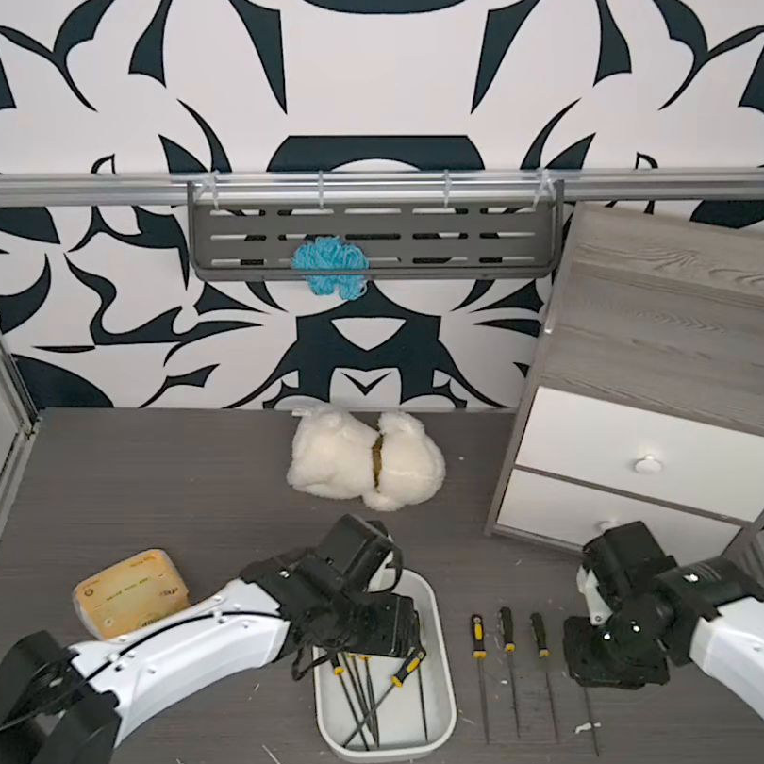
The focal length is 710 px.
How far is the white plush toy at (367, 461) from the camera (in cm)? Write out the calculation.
Endpoints: (288, 461), (446, 461)
True size ≈ 23.3 cm
Size in pixels = 446 - 288 = 158 px
Depth = focal length × true size / size in pixels = 710 × 23.3 / 158 = 104.7 cm
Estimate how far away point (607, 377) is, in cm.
82.1
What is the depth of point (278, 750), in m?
0.87
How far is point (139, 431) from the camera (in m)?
1.25
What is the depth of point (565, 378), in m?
0.82
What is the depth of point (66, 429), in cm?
121.8
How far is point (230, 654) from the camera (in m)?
0.55
